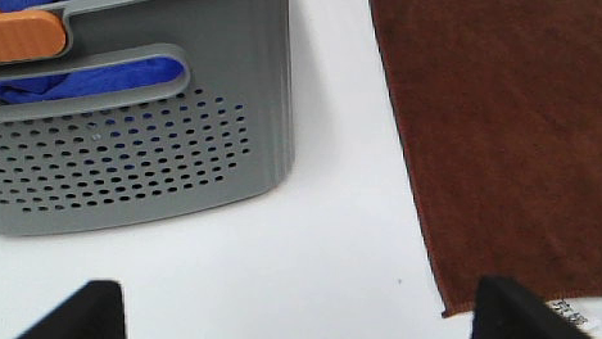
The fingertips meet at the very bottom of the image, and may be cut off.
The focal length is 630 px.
Distance from the fingertips to the small white tag seen at <591, 320>: thirty-one centimetres.
Relative to my fingers, the grey basket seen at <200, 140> is on my left.
Along the gripper's pointing direction, the grey basket lies ahead of the fingertips by twenty-six centimetres.
